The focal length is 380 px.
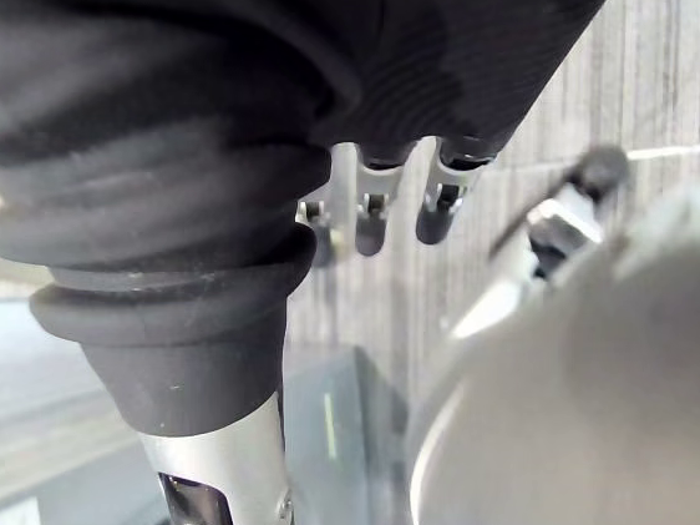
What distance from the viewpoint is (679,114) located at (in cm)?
53.0

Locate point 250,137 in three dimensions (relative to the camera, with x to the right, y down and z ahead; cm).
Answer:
(-1.3, -1.7, 5.2)

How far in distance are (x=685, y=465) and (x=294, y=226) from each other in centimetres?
8.1

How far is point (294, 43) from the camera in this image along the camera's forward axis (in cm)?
5.0

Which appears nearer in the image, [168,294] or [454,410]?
[168,294]

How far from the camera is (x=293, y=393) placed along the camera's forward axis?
1.502ft

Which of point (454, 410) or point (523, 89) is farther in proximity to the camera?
point (454, 410)

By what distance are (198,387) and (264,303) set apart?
0.060 feet

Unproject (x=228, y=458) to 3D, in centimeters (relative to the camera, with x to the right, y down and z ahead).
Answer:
(-2.3, 3.8, 6.9)

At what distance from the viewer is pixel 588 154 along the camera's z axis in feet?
1.855

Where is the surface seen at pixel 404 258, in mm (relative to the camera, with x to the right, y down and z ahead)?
(95, -5, 662)

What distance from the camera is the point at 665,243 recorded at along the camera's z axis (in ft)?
0.347

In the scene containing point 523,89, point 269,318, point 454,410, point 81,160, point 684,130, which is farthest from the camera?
point 684,130

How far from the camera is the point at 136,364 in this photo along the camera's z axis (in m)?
0.059

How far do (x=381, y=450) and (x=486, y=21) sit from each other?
2.380 feet

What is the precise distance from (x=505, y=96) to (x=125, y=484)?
1.037 ft

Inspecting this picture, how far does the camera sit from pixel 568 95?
0.574 meters

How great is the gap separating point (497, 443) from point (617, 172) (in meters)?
0.588

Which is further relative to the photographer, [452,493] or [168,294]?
[452,493]

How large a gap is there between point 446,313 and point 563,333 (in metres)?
0.538

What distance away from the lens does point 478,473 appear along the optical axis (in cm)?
10.3

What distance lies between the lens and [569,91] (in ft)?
1.883

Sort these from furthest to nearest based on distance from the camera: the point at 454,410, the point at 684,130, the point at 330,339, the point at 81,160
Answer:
the point at 330,339
the point at 684,130
the point at 454,410
the point at 81,160
